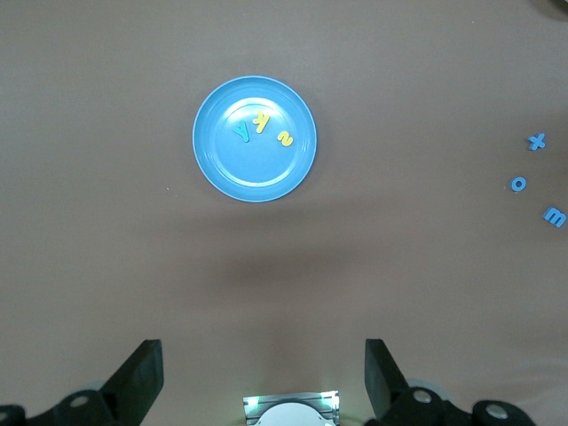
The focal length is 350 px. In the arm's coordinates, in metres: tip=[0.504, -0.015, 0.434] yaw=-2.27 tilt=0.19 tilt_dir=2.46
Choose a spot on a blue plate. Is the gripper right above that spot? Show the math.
Blue plate: pixel (255, 138)
Going straight down, the gripper lands at: (279, 183)
Offset right in the picture ≈ -0.037 m
Offset up in the picture ≈ 0.076 m
Picture right, in the arm's axes = (cos(yaw), sin(yaw)) = (cos(-2.27), sin(-2.27)) = (-0.644, -0.765)
Picture up, in the arm's axes = (-sin(yaw), cos(yaw)) = (0.765, -0.644)
Move = offset right × picture right + offset up × picture up = -0.037 × (-0.644, -0.765) + 0.076 × (0.765, -0.644) = (0.082, -0.021) m
New position = tip + move = (0.504, -0.015) + (0.082, -0.021) = (0.586, -0.036) m
Length of the move = √(0.082² + (-0.021)²) = 0.085 m
Lined up (within 0.02 m)? 0.085 ≥ 0.02, so no
